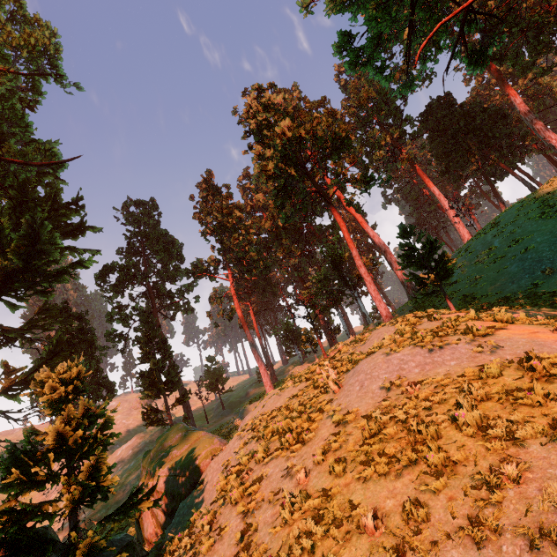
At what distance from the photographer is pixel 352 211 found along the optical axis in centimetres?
3173

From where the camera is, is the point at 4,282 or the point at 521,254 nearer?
the point at 521,254

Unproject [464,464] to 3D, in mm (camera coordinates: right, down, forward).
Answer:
(3075, 3073, 4653)

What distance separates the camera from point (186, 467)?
14.7m

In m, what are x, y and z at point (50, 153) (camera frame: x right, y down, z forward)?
(-19.20, -10.52, 23.74)

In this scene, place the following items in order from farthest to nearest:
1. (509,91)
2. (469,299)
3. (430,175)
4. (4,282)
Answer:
1. (430,175)
2. (509,91)
3. (4,282)
4. (469,299)

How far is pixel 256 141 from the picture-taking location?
24.8 meters

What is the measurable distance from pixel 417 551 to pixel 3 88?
3590 centimetres

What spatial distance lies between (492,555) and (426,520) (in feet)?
2.82

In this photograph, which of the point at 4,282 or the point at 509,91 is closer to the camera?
the point at 4,282

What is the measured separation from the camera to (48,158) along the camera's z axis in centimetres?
2298

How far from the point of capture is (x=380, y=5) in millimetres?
10524

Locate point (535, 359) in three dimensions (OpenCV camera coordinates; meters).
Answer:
(5.60, 1.76, 6.16)

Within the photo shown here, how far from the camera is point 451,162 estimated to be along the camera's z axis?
1694 inches

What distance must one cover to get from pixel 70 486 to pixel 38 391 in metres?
3.68

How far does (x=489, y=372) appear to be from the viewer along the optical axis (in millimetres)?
6478

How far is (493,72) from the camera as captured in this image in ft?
108

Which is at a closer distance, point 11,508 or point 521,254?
point 11,508

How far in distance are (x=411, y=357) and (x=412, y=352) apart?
18 centimetres

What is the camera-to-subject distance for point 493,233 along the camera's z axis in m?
22.6

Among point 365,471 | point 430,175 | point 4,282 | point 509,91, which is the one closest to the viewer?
point 365,471

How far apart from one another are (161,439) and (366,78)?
2309 inches

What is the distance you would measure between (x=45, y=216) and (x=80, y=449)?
2438cm
